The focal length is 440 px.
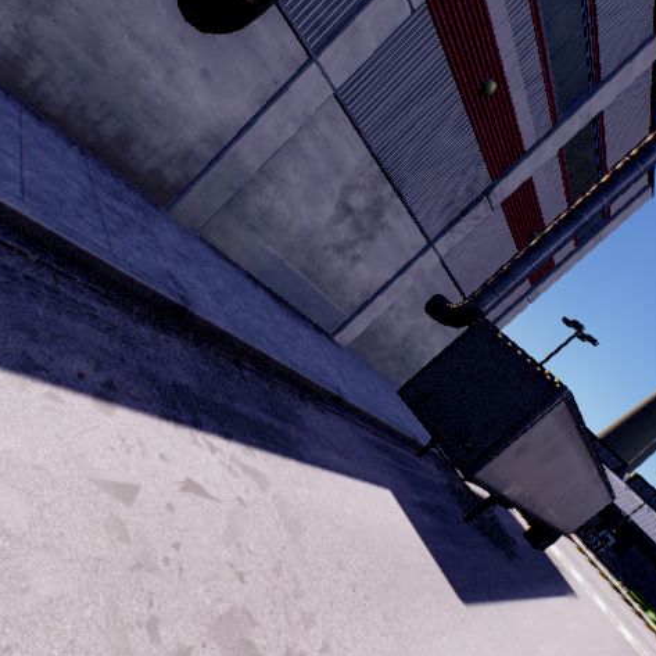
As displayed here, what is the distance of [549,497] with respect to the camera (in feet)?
48.2

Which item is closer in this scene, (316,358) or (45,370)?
(45,370)

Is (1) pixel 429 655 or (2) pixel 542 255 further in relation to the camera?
(2) pixel 542 255

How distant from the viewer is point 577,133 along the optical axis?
1637 cm

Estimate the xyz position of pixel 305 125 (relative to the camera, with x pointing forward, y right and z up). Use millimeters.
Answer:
(10823, -575, 5086)

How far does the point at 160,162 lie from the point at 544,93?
40.0ft

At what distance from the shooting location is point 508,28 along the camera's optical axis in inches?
468

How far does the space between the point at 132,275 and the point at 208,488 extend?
3185mm

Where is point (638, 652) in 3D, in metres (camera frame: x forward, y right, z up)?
(21.24, 13.78, -14.39)

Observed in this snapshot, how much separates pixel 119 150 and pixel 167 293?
466cm

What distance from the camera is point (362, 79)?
10778 millimetres

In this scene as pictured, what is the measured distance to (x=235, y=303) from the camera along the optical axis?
9262 mm

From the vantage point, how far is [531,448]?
10691mm

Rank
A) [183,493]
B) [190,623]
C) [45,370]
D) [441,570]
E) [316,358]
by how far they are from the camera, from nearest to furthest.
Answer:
[190,623] < [45,370] < [183,493] < [441,570] < [316,358]

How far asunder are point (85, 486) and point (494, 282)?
1632 cm

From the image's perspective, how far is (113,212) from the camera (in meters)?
7.29

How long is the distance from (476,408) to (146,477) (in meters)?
8.11

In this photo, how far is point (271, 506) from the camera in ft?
17.0

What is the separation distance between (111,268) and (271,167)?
642 centimetres

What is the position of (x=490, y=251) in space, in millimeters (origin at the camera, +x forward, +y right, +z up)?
(18246, 6577, 3158)

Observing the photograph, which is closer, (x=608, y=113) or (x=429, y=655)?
(x=429, y=655)

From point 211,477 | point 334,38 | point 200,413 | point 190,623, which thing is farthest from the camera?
point 334,38

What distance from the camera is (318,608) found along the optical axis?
14.8ft
